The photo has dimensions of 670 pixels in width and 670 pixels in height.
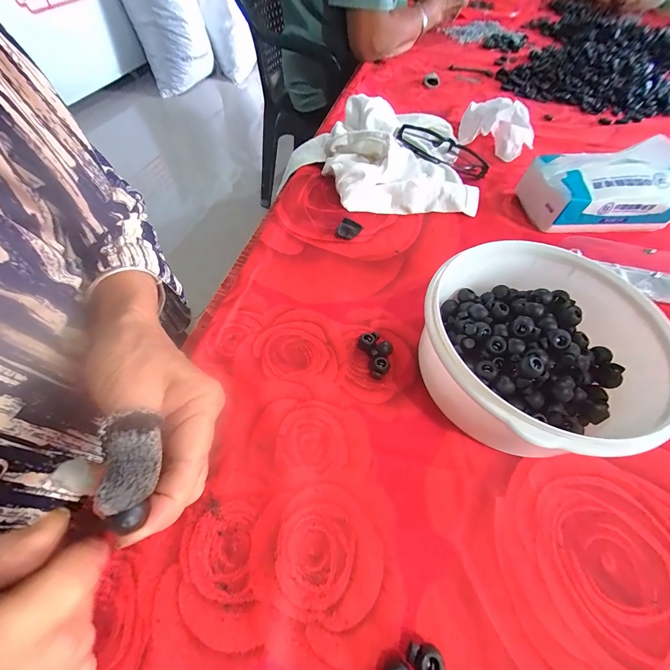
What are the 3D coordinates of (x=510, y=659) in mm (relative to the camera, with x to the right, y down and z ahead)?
(98, 181, 171)

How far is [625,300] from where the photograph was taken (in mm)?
226

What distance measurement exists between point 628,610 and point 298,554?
0.658ft

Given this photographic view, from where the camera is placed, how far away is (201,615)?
17.2 centimetres

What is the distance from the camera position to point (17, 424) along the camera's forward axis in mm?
182

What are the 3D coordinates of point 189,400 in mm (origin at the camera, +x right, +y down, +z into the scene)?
(-83, 37, 176)

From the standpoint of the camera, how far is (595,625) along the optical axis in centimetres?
18.0

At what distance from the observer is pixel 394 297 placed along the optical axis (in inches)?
12.37

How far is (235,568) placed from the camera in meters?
0.19

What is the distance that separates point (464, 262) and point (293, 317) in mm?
157

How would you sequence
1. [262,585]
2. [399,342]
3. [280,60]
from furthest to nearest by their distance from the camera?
1. [280,60]
2. [399,342]
3. [262,585]

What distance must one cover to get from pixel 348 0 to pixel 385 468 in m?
0.84

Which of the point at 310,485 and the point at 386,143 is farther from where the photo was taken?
the point at 386,143

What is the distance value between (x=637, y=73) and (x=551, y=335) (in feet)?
2.28

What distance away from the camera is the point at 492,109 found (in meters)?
0.44

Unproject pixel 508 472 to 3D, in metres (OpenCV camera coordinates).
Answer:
(0.126, 0.100, 0.222)

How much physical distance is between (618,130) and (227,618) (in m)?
0.79

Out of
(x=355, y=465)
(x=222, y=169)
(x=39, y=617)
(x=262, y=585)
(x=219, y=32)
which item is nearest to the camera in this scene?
(x=39, y=617)

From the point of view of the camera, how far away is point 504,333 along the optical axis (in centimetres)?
24.3

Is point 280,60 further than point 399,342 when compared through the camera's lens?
Yes

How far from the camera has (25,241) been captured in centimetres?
18.7

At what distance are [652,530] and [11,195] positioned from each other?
465mm

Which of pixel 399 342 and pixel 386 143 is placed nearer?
pixel 399 342
